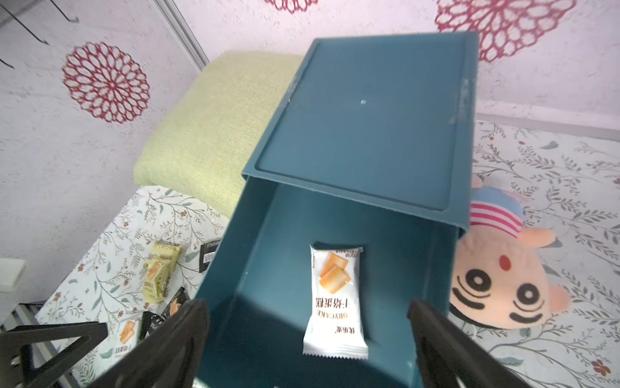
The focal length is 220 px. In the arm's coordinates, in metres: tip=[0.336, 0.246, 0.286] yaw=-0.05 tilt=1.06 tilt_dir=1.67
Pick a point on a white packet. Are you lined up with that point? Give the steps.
White packet: pixel (334, 334)
Spot straight below the gripper: (341, 327)
Gap right in the image ≈ -0.007 m
Gap up in the image ≈ -0.005 m
Image right, in the arm's axes = (cos(yaw), sin(yaw)) = (cos(-0.05), sin(-0.05)) = (0.999, -0.050)
Image up, in the arm's axes = (-sin(yaw), cos(yaw)) = (0.050, 0.999)
Move = gap right · image right + gap up · image up = -0.007 · (0.999, -0.050) + (-0.005) · (0.050, 0.999) = (-0.007, -0.005) m
Goal = tip + move = (0.336, 0.246) + (-0.007, -0.005) = (0.329, 0.241) m
Distance to move = √((-0.007)² + (-0.005)²) = 0.009 m
Lined up (within 0.02 m)? 0.009 < 0.02, so yes
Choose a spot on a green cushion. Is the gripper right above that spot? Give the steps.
Green cushion: pixel (199, 148)
Spot straight below the gripper: (341, 327)
Gap right in the image ≈ -0.236 m
Gap up in the image ≈ 0.257 m
Image right, in the arm's axes = (cos(yaw), sin(yaw)) = (cos(-0.05), sin(-0.05)) = (0.999, -0.050)
Image up, in the arm's axes = (-sin(yaw), cos(yaw)) = (0.050, 0.999)
Move = gap right · image right + gap up · image up = -0.236 · (0.999, -0.050) + 0.257 · (0.050, 0.999) = (-0.223, 0.269) m
Goal = tip + move = (0.336, 0.246) + (-0.223, 0.269) = (0.113, 0.515) m
Distance to move = √((-0.223)² + 0.269²) = 0.349 m
Lined up (within 0.02 m)? 0.349 ≥ 0.02, so no
